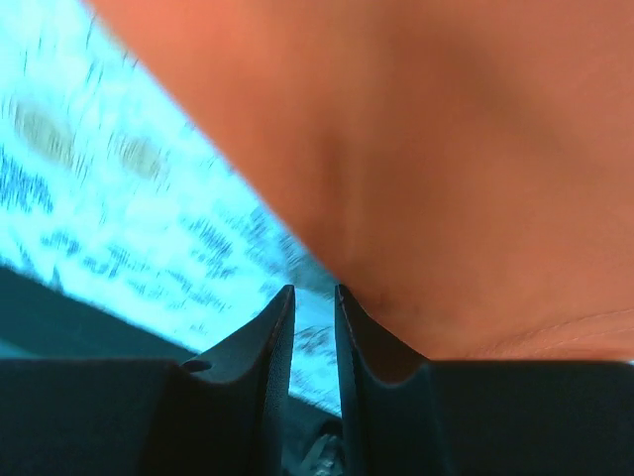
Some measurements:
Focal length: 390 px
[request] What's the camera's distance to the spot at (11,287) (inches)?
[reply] 9.6
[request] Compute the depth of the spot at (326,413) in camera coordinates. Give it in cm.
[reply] 21.9
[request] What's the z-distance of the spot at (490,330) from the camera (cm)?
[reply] 14.2
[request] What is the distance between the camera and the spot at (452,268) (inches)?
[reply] 5.1
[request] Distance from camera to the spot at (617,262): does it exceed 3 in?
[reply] yep
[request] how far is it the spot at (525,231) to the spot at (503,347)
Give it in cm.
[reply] 5.3
